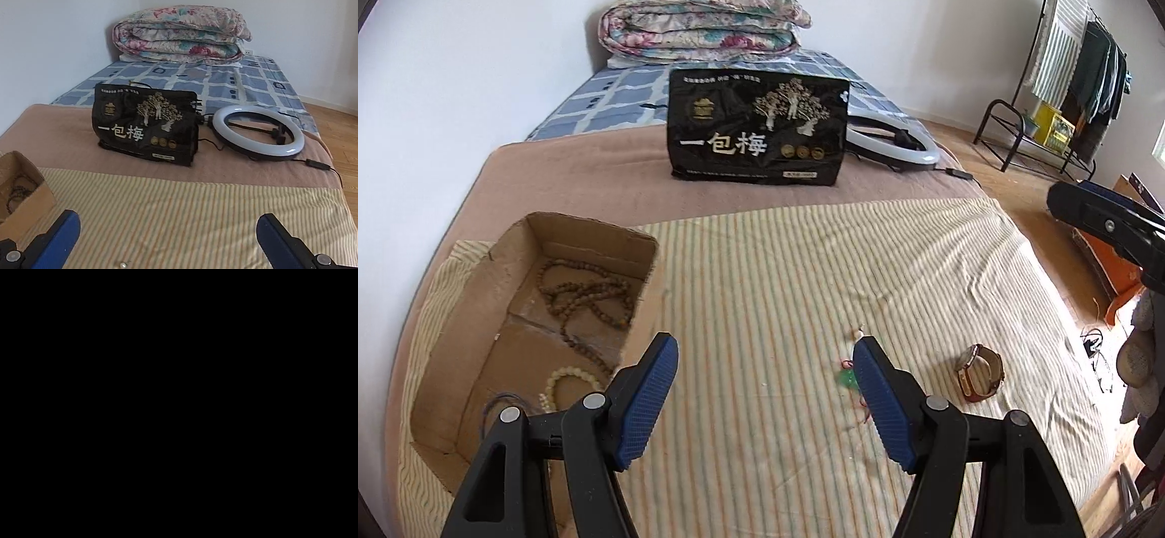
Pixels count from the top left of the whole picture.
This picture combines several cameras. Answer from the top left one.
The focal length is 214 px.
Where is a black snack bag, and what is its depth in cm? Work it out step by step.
Pixel: (145, 127)
Edge pixels: (142, 158), (150, 87)
Span in pixels = √((150 - 142)² + (158 - 87)²) = 71 px
Real span ≈ 15.2 cm
Distance from the camera = focal length · real span / span in pixels = 214 · 15.2 / 71 = 45.8 cm
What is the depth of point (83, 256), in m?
0.279
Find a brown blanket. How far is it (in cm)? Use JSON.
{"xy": [61, 130], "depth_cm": 56.6}
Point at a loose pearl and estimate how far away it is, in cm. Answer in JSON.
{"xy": [123, 264], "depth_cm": 27.1}
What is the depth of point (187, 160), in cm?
42.9
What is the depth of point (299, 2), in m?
1.007
